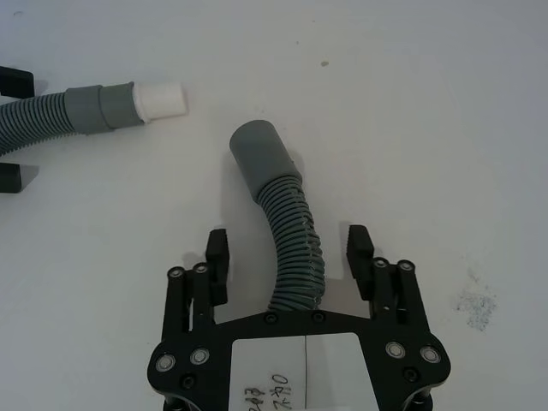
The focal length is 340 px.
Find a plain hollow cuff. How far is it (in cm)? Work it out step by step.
Pixel: (258, 154)
Edges: (245, 124), (273, 179)
Apparent size = √((273 − 245)² + (179 − 124)²) = 62 px
True size ≈ 3.3 cm
Depth = focal length × true size ÷ apparent size = 340 × 3.3 ÷ 62 = 18.1 cm
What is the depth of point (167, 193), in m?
0.186
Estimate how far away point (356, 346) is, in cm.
10.5
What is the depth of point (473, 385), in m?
0.145
